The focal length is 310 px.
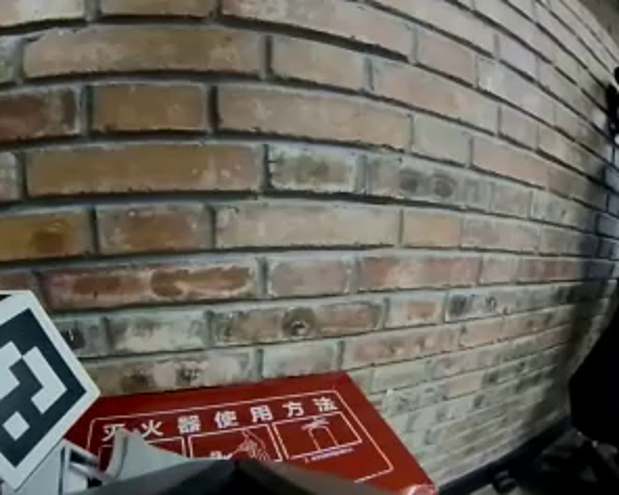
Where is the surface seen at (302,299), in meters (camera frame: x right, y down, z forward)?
(-0.008, 0.064, 0.387)

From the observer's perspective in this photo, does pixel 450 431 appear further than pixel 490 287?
Yes

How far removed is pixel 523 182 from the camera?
53.3 cm

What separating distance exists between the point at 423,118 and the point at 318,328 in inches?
12.11

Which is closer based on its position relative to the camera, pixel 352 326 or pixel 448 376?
pixel 352 326

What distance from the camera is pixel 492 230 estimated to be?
0.514 m

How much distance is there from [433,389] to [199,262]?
0.481 metres

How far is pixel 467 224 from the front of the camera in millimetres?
484

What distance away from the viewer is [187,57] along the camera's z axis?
28.4 centimetres

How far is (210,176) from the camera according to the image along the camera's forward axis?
1.027ft

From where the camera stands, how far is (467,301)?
0.523 m

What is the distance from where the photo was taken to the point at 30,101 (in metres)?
0.223

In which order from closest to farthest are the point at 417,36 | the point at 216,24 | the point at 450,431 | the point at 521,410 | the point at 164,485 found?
the point at 164,485 → the point at 216,24 → the point at 417,36 → the point at 450,431 → the point at 521,410

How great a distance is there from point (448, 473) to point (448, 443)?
0.150 metres

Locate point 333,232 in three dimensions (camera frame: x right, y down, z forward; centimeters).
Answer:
(2.9, -1.8, 38.7)

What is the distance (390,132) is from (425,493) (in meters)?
0.394

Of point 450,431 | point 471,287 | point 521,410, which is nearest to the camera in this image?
point 471,287

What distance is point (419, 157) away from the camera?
16.60 inches

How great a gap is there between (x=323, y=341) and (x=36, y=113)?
41.9 cm

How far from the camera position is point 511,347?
2.078ft

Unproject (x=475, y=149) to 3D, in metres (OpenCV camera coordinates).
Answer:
(0.247, -0.150, 0.464)

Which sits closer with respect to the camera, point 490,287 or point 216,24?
point 216,24

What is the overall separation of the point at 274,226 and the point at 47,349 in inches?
10.58
